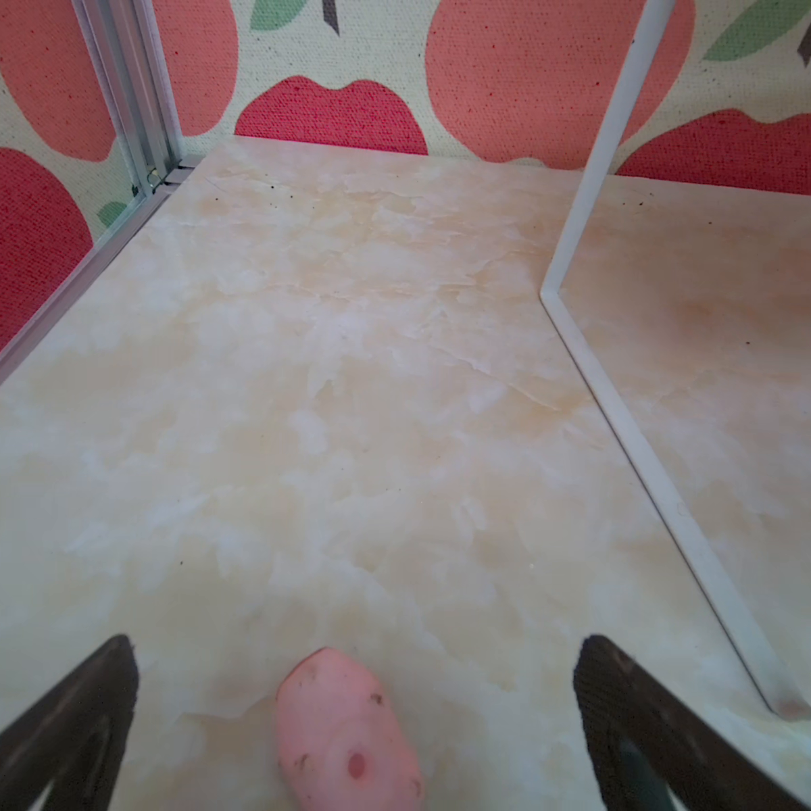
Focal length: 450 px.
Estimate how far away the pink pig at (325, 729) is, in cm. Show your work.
Real size ≈ 3.4 cm
Edges: (276, 729), (401, 729)
Apparent size = 401 - 276 = 125 px
Distance = focal length * real size / apparent size = 450 * 3.4 / 125 = 12.2 cm
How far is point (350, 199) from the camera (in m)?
0.345
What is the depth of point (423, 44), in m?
0.347
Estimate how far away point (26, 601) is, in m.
0.161
